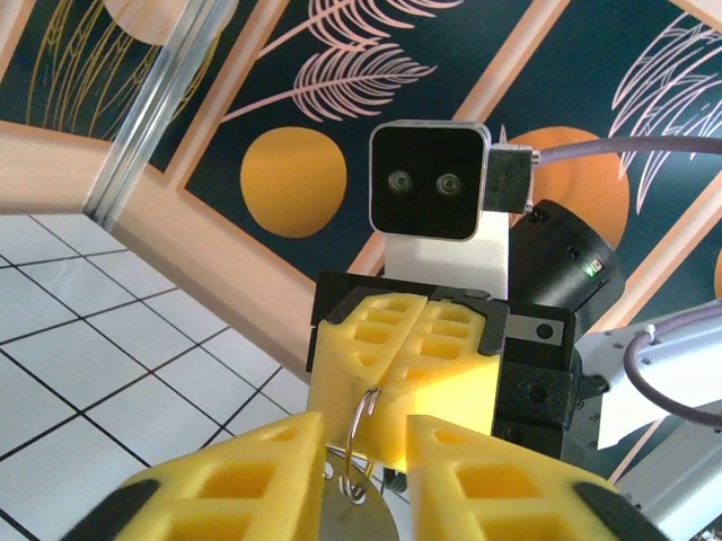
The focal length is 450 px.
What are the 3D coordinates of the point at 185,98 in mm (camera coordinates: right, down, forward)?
(-283, -285, 725)

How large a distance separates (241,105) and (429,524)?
74.5cm

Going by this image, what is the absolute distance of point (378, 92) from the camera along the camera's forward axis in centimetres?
67.6

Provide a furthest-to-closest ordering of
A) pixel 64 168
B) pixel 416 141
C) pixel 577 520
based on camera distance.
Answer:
1. pixel 64 168
2. pixel 416 141
3. pixel 577 520

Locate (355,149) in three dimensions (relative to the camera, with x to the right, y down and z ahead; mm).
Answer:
(-5, -193, 696)

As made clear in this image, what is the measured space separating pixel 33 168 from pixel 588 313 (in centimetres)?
70.1

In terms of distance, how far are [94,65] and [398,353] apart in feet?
2.214

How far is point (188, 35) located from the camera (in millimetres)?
687

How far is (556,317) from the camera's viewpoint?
167mm

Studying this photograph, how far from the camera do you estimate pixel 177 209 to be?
754 mm

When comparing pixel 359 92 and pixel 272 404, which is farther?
pixel 359 92

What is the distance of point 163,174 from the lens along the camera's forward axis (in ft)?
2.465

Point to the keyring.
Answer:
(359,444)

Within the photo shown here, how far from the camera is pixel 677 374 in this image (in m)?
0.283

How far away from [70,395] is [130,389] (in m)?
0.058

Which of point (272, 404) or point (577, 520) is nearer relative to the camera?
point (577, 520)

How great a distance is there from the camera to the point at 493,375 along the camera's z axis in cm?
11.0

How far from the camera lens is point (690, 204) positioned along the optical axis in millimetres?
627
